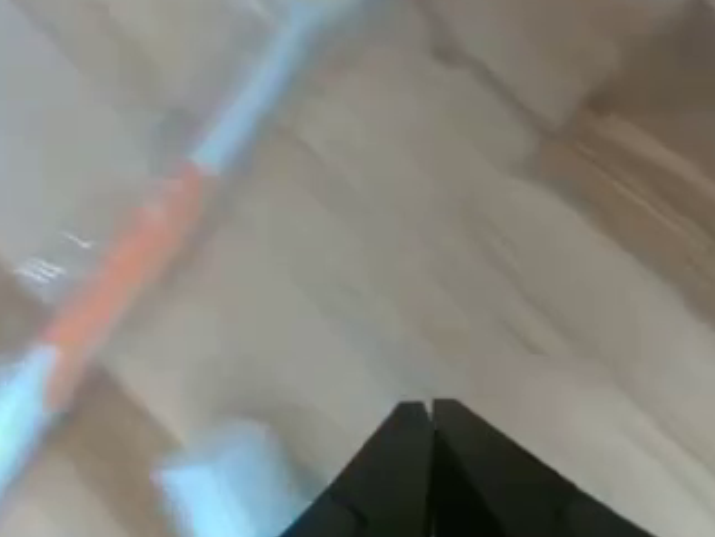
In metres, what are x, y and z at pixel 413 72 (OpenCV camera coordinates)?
(0.010, -0.035, 0.132)

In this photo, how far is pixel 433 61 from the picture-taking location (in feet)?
0.430

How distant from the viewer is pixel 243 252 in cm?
14.5

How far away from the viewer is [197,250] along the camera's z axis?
147 millimetres

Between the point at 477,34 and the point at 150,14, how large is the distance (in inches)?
2.47

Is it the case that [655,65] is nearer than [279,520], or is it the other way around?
[655,65]

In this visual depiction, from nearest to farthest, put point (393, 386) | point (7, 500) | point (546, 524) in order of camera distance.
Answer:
point (546, 524), point (393, 386), point (7, 500)

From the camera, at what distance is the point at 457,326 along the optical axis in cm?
13.8

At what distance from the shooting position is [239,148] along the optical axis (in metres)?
0.142

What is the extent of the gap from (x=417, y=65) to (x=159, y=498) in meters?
0.108

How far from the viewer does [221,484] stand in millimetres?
149

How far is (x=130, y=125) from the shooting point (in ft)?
0.479

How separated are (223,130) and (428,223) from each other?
0.143 ft

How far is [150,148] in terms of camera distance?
0.146 meters

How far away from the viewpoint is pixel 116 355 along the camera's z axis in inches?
6.15

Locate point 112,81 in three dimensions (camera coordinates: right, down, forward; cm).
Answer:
(-4.9, -3.7, 14.5)

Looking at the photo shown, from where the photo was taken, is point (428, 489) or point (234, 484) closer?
point (428, 489)

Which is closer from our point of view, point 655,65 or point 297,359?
point 655,65

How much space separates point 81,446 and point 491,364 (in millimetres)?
94

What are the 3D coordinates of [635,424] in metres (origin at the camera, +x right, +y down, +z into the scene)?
(0.053, 0.030, 0.134)

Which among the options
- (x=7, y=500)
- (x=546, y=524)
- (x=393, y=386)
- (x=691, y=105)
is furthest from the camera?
(x=7, y=500)

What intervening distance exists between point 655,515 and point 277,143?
0.103m

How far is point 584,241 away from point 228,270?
0.228ft
